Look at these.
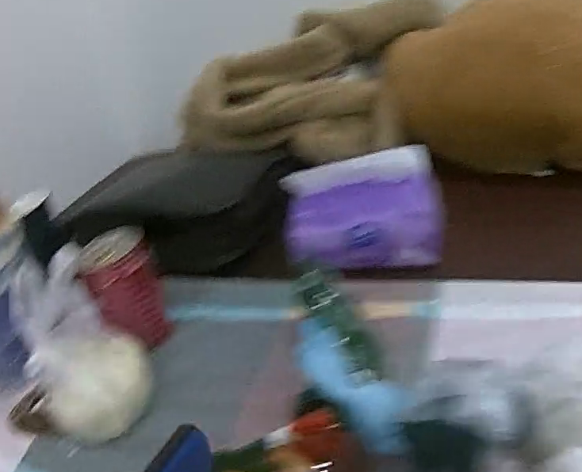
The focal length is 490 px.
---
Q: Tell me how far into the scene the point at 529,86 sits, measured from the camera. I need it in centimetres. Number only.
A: 51.1
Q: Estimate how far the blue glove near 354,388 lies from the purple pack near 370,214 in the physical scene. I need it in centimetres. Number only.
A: 18.8
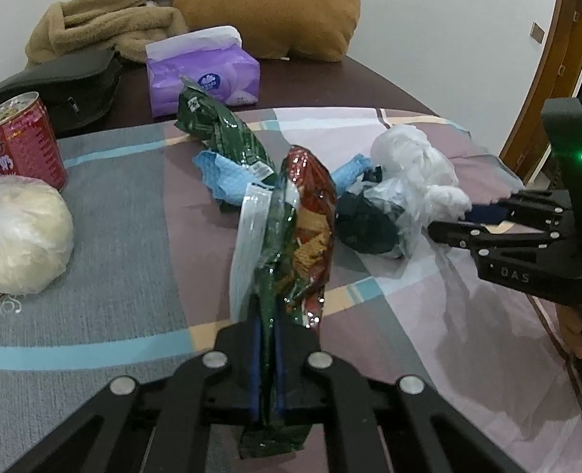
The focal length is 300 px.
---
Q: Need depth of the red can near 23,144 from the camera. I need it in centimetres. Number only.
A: 14.5
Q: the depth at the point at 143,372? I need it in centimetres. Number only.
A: 12.8
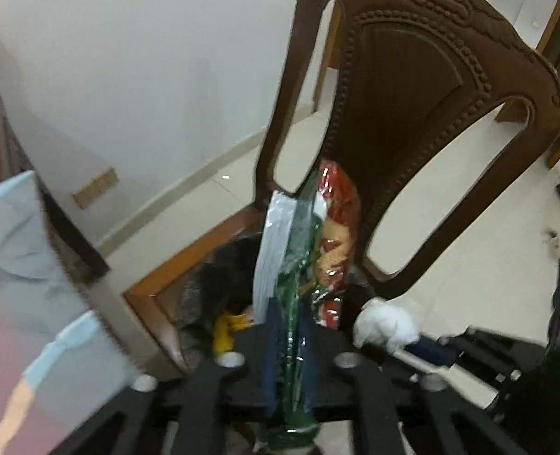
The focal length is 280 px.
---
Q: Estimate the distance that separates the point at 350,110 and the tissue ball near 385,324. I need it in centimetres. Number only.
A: 36.3
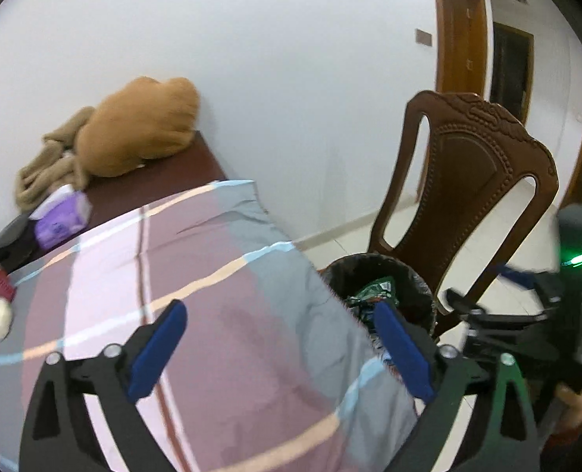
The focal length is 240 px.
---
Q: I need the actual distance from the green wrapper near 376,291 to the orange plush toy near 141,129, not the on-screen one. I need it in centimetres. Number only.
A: 68.3
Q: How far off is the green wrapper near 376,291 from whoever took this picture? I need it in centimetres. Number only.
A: 46.2
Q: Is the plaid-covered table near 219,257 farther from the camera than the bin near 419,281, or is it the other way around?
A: bin
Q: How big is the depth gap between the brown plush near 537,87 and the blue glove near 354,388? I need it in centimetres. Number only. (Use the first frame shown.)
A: 23.7
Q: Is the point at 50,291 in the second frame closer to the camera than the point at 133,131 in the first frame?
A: yes
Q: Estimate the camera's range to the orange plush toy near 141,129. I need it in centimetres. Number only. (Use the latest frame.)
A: 48.7
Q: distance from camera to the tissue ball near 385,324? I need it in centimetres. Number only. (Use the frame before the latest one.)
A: 16.8
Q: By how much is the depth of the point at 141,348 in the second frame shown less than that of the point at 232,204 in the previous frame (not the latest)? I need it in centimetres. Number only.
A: 112.8
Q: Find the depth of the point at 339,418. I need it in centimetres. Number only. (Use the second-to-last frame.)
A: 6.7
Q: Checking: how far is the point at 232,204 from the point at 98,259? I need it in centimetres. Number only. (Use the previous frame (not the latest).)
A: 63.5
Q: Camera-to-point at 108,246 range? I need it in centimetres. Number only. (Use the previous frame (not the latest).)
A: 101.3
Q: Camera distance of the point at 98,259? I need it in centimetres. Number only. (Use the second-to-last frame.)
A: 89.7
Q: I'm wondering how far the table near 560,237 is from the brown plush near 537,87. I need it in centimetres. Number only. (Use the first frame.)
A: 19.9
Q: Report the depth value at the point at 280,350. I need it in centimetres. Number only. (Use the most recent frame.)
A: 20.4
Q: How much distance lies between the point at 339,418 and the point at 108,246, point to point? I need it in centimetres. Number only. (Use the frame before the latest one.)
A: 119.5
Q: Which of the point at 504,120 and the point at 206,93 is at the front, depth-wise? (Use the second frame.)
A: point at 206,93
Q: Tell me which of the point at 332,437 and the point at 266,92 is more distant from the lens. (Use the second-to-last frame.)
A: point at 266,92
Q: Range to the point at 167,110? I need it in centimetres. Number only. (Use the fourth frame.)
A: 51.7
